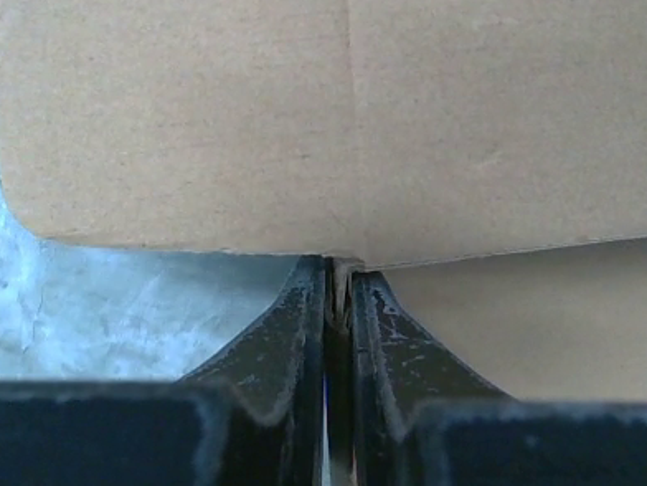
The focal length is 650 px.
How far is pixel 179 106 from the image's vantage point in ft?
0.422

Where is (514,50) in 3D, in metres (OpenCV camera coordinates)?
(0.039, -0.039, 0.126)

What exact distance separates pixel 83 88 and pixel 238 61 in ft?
0.104

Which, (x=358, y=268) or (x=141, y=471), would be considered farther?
(x=358, y=268)

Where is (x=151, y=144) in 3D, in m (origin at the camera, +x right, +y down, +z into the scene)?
(-0.035, -0.020, 0.131)

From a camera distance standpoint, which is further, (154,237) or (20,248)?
(20,248)

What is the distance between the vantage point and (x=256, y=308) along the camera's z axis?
20.8 cm

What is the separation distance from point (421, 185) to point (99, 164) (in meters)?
0.066

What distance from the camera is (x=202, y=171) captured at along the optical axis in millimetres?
132

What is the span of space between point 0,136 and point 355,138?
0.073 m

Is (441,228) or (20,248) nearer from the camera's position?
(441,228)

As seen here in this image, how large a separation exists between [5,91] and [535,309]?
0.143 metres

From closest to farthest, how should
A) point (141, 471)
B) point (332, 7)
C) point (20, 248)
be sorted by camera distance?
point (141, 471) < point (332, 7) < point (20, 248)

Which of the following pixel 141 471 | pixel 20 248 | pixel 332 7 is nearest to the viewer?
pixel 141 471

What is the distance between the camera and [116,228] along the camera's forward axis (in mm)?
137

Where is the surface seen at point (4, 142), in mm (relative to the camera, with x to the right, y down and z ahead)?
(-65, -21, 133)

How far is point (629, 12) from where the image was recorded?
0.411 feet

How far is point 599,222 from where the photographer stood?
0.455 feet

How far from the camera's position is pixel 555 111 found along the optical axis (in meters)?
0.131

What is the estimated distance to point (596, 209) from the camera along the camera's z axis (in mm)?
138

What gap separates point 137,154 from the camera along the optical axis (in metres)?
0.131

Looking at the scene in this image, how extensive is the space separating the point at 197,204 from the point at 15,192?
0.038m

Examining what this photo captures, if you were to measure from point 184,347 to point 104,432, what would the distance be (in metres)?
0.179
